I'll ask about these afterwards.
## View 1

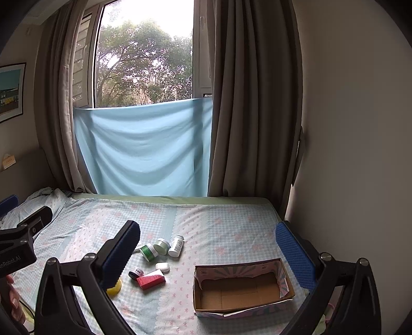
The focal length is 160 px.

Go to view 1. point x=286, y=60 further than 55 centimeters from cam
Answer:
yes
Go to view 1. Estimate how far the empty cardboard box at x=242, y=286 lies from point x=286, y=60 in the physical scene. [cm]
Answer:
115.4 centimeters
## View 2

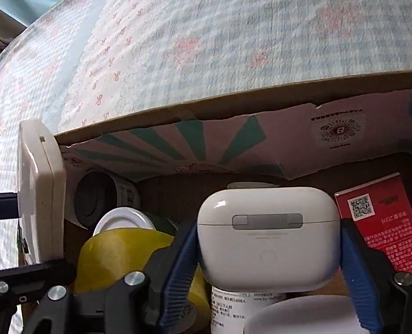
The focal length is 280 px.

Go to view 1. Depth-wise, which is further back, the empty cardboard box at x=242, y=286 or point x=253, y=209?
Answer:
point x=253, y=209
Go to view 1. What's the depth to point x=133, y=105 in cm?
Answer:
106.9 centimeters
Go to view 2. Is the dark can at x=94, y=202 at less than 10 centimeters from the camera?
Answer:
no
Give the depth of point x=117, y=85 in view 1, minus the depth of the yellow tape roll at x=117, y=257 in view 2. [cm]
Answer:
84.7 centimeters
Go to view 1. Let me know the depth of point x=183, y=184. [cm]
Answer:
126.9 centimeters
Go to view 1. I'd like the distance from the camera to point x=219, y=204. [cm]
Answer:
94.6 centimeters
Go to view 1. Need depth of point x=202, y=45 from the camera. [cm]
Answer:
87.7 centimeters
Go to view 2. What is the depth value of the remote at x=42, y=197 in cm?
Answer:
11.1 centimeters
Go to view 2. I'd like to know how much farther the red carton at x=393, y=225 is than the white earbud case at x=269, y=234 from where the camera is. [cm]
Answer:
2.4 centimeters
